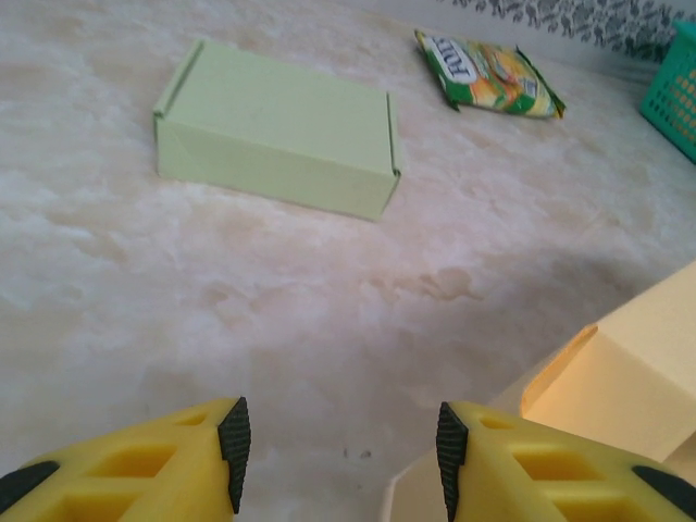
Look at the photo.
how much to nudge the hand left or right for the pale green box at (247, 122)
Use mm.

left: 60

What's the camera's distance to the pale green box, in mm?

261

Up or down, in the image from the gripper's camera, to point the fingers at the pale green box?

up

